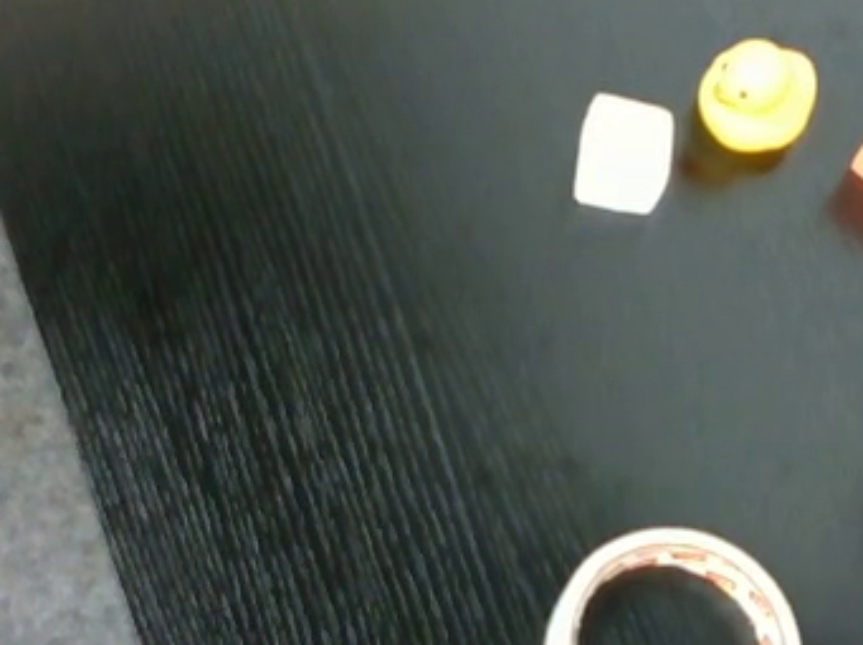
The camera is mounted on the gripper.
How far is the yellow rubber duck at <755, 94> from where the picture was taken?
632 millimetres

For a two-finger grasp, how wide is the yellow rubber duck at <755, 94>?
48 millimetres

